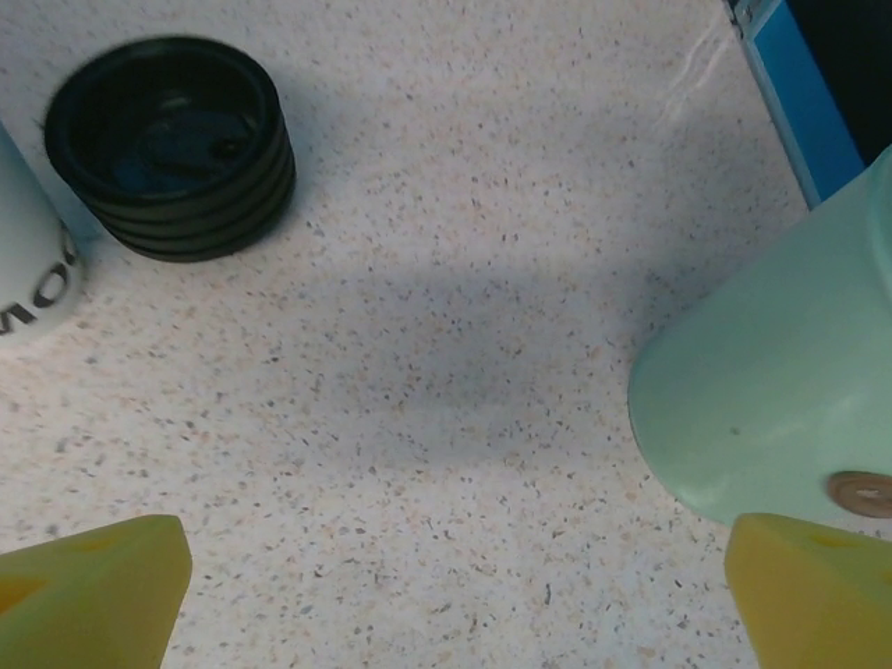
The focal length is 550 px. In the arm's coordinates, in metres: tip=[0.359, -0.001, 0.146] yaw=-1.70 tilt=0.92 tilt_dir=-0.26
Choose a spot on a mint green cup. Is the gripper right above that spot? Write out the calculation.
Mint green cup: at (781, 392)
Going straight down, the gripper lands at: (395, 575)
Gap right in the image ≈ 0.113 m
Gap up in the image ≈ 0.050 m
Image right, in the arm's axes = (cos(yaw), sin(yaw)) = (cos(-1.70), sin(-1.70)) = (-0.129, -0.992)
Image up, in the arm's axes = (-sin(yaw), cos(yaw)) = (0.992, -0.129)
Move = gap right × image right + gap up × image up = 0.113 × (-0.129, -0.992) + 0.050 × (0.992, -0.129) = (0.035, -0.119) m
Target = tip + move = (0.359, -0.001) + (0.035, -0.119) = (0.394, -0.120) m
Distance to move = √(0.035² + (-0.119)²) = 0.124 m
Lined up (within 0.02 m)? 0.124 ≥ 0.02, so no
